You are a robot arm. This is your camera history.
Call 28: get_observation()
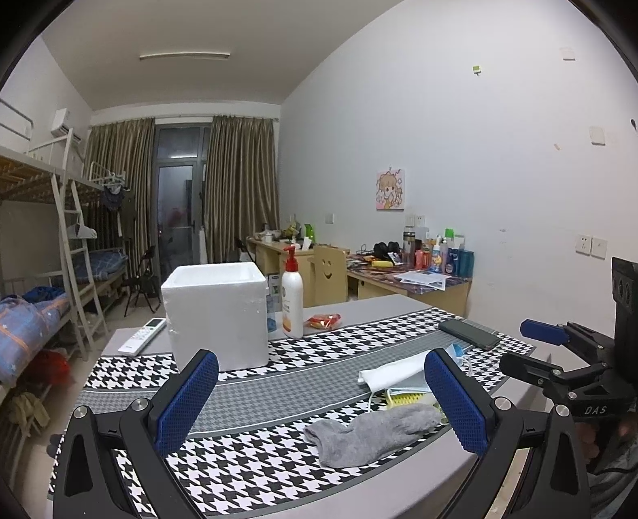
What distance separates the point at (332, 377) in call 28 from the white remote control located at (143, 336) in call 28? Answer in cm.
41.9
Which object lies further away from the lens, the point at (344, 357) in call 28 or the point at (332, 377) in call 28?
point at (344, 357) in call 28
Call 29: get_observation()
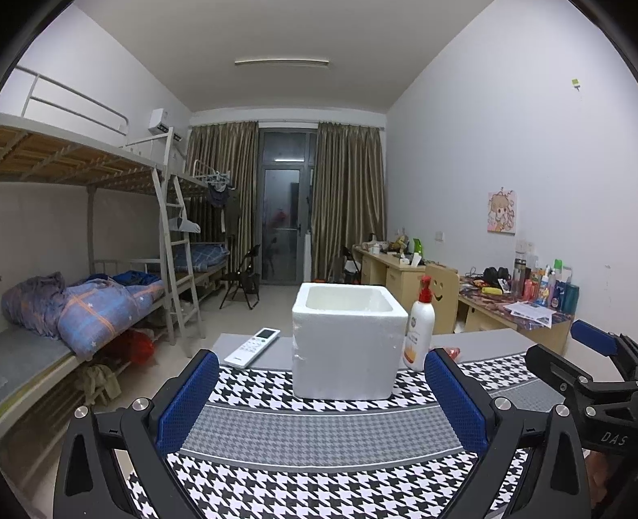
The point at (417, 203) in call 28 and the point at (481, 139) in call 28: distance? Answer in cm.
63.1
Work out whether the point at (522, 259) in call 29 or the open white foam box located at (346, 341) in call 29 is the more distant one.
point at (522, 259) in call 29
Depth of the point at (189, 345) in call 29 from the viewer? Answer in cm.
188.8
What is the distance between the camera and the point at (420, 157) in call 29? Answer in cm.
270.9
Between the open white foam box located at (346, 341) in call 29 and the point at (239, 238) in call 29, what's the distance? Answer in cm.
373.6
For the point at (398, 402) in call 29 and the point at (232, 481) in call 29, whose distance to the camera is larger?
point at (398, 402) in call 29
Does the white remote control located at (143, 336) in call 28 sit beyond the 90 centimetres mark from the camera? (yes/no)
no
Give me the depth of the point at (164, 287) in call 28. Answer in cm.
33.1
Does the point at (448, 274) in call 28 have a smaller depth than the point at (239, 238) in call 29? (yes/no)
yes
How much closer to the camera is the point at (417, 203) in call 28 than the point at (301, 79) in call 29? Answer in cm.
133.3
